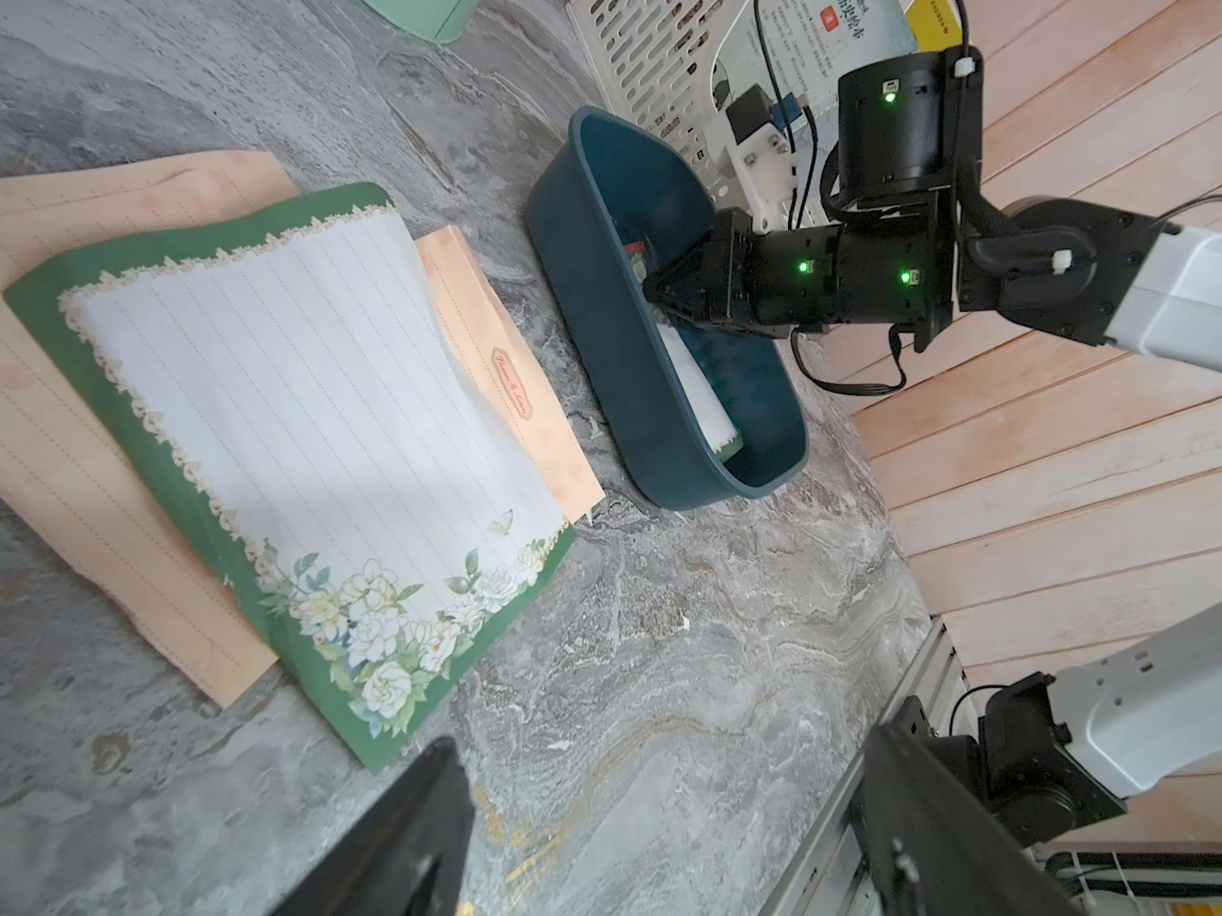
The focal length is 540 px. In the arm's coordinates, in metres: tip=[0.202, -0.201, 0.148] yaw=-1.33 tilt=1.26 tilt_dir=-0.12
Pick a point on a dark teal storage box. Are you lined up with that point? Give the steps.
Dark teal storage box: pixel (581, 192)
Spot straight below the gripper: (347, 802)
Gap right in the image: about 0.012 m
Gap up in the image: about 0.263 m
Image right, in the arm's axes = (cos(yaw), sin(yaw)) = (cos(-1.33), sin(-1.33)) = (0.238, -0.971)
Image up, in the arm's axes = (-sin(yaw), cos(yaw)) = (0.971, 0.238)
Move = gap right * image right + gap up * image up = 0.012 * (0.238, -0.971) + 0.263 * (0.971, 0.238) = (0.258, 0.051) m
New position = tip + move = (0.202, -0.201) + (0.258, 0.051) = (0.460, -0.150) m
Length of the move = sqrt(0.258^2 + 0.051^2) = 0.263 m
Lined up (within 0.02 m)? 0.263 >= 0.02, so no
